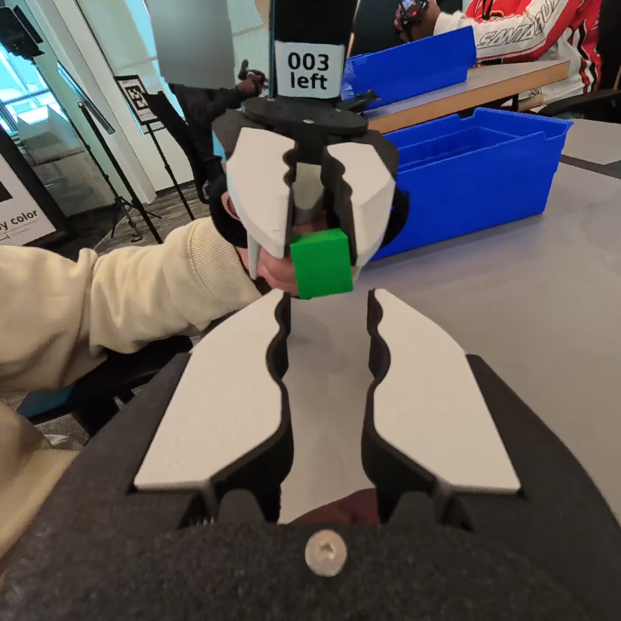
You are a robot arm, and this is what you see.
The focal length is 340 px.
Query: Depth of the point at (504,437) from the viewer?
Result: Roughly 0.068 m from the viewpoint.
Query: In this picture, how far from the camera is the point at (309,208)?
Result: About 0.206 m from the camera.
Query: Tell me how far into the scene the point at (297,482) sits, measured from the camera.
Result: Roughly 0.226 m.
